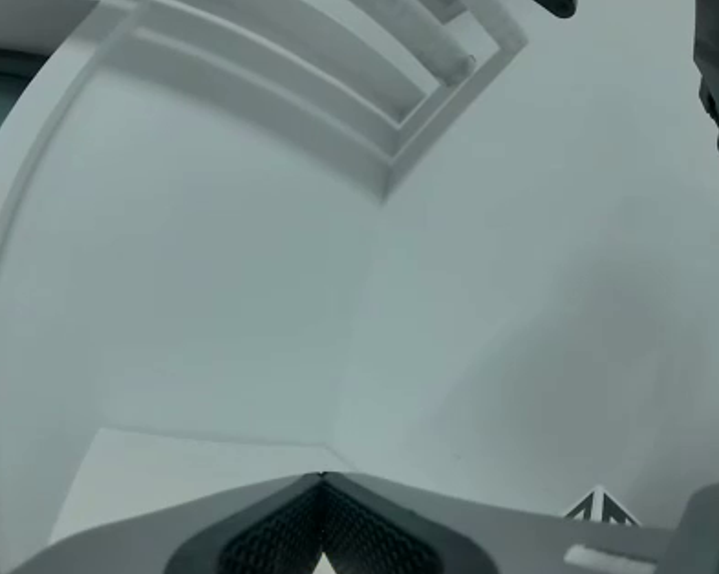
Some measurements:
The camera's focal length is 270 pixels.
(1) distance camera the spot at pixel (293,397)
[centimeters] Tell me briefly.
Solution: In this image, the depth of the spot at pixel (293,397) is roughly 69.8cm.
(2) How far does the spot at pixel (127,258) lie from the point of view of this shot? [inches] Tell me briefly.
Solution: The spot at pixel (127,258) has a depth from the camera of 19.2in.
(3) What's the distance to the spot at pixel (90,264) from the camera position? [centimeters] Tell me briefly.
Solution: The estimated depth of the spot at pixel (90,264) from the camera is 43.7cm.
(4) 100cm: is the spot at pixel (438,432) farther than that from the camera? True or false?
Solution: false
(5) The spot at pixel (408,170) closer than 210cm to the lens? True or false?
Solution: true
